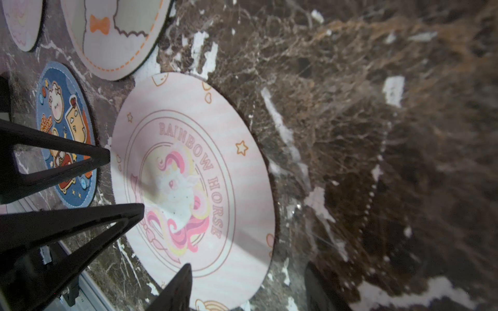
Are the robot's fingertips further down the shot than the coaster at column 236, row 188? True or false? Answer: True.
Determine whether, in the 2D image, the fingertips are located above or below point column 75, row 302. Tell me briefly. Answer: The fingertips appear above point column 75, row 302 in the 2D image.
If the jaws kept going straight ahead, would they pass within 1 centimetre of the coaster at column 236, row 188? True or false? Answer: false
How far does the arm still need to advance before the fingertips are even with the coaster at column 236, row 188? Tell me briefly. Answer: Roughly 3.1 centimetres.
